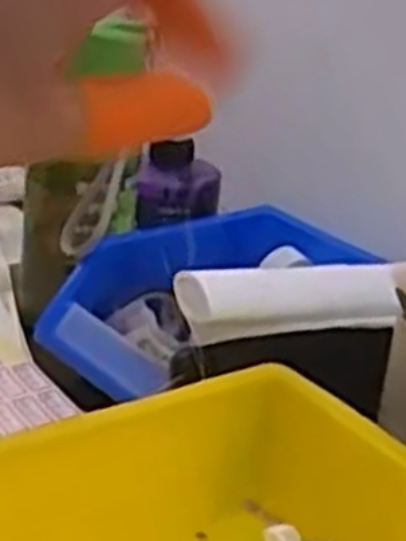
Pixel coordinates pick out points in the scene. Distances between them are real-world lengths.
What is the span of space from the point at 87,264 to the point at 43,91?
1.154 ft

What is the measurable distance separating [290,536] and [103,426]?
0.088 m

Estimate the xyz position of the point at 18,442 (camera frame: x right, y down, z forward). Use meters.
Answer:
(-0.073, 0.068, 0.406)

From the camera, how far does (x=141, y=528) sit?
0.446 metres

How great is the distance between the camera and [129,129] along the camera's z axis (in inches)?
10.98

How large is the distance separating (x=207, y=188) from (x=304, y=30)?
4.73 inches

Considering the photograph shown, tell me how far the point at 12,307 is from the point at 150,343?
15.9 centimetres

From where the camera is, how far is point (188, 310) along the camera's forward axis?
511 mm

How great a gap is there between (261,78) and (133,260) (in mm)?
169

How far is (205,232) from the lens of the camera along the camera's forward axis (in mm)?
640

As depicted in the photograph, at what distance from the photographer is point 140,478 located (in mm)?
448

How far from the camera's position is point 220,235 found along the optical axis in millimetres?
643

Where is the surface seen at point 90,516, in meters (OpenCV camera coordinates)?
(-0.046, 0.101, 0.426)

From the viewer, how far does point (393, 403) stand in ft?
1.671

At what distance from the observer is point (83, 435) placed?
1.398 ft

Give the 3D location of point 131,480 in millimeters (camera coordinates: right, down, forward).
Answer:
(-31, 90, 445)

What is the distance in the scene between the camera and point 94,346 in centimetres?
59.5

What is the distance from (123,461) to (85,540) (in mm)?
37
